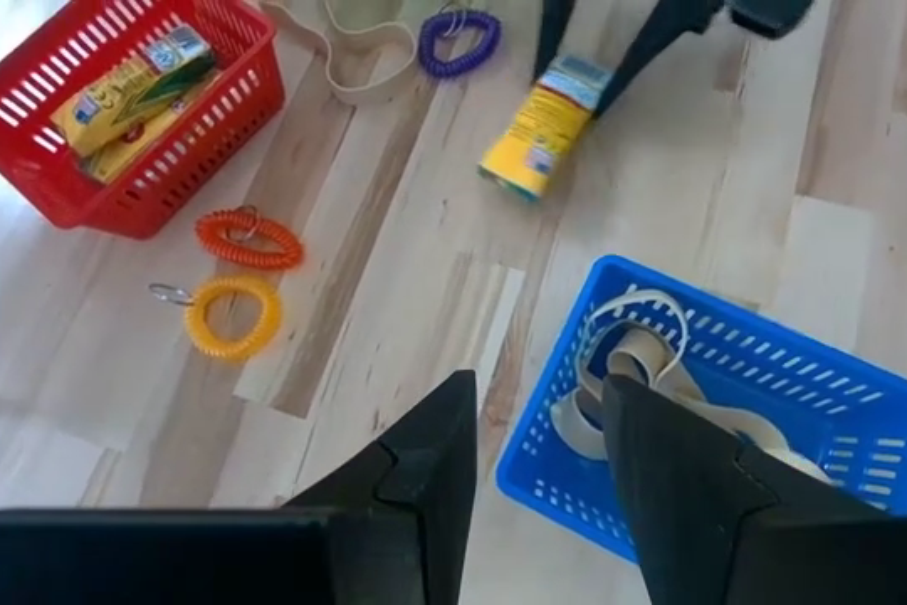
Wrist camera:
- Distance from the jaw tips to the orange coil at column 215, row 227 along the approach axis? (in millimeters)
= 215
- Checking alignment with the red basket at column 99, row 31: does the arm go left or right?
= left
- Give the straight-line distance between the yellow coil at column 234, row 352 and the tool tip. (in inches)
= 9.4
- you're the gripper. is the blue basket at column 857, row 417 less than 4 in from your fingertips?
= no
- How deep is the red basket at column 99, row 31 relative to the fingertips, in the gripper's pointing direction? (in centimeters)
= 26.1
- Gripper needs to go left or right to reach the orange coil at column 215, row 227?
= left
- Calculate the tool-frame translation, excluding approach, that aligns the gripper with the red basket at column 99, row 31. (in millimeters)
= 242 left; 100 up
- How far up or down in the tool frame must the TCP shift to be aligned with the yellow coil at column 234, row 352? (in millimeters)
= 69 down
